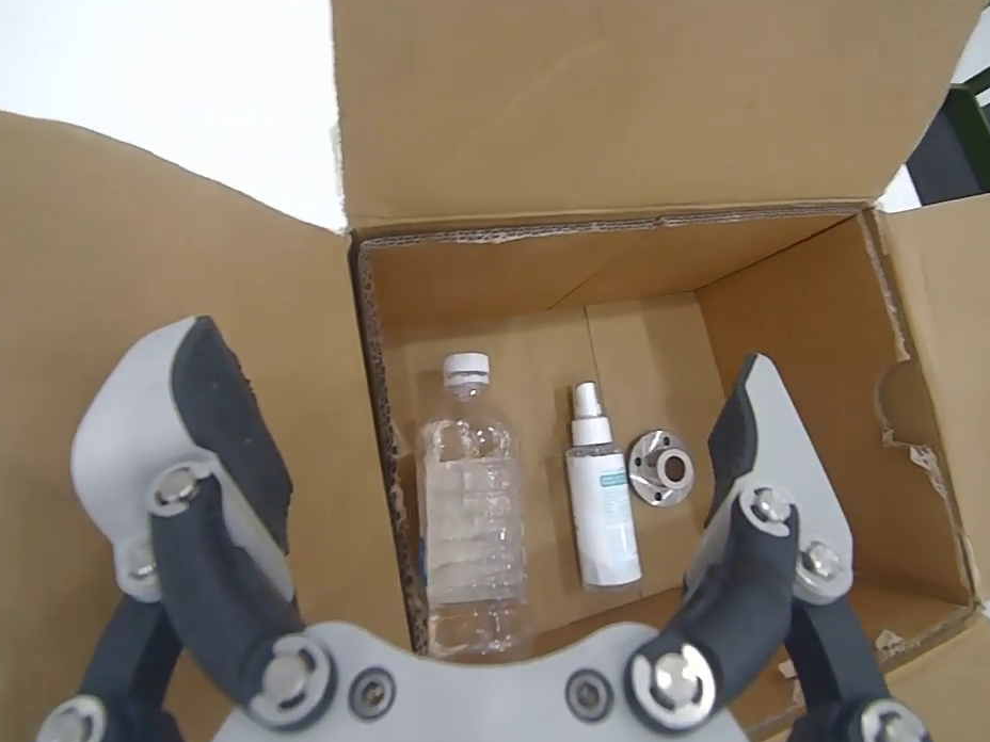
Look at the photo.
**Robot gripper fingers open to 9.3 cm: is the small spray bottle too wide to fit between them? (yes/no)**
No

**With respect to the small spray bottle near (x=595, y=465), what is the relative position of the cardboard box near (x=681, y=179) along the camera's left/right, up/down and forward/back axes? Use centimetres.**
right 2, up 16 and back 10

